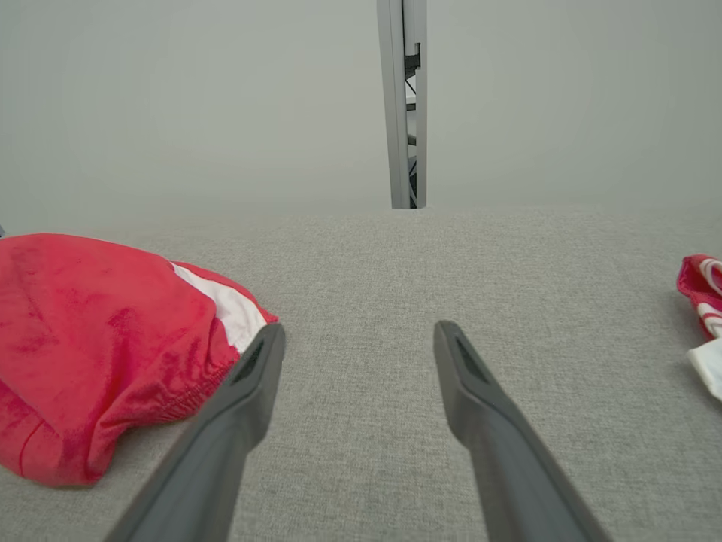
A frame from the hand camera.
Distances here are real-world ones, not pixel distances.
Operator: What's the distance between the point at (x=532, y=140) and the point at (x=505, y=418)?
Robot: Around 63.7 centimeters
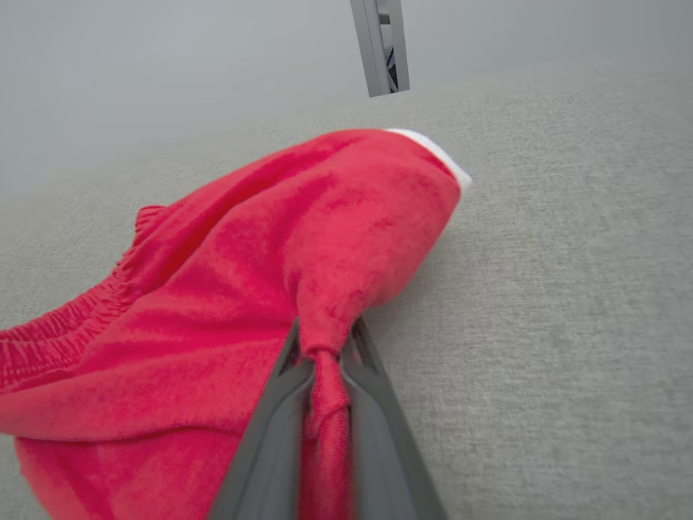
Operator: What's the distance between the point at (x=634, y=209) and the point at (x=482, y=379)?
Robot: Around 10.1 centimeters
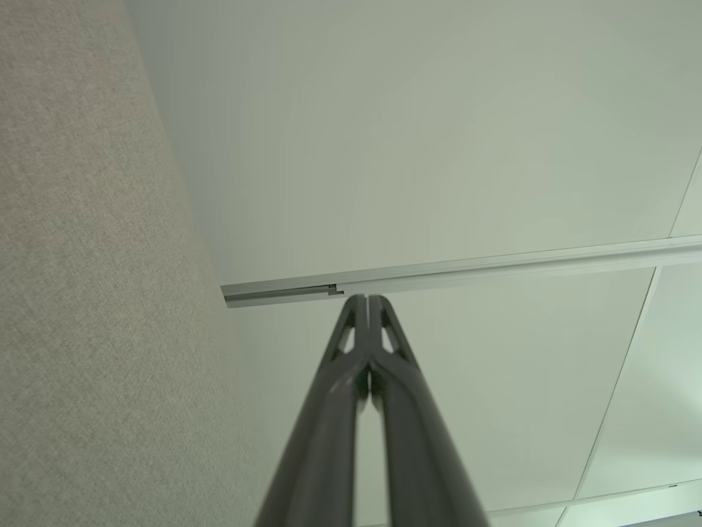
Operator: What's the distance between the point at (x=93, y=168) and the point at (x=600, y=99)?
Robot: Around 70.2 centimeters
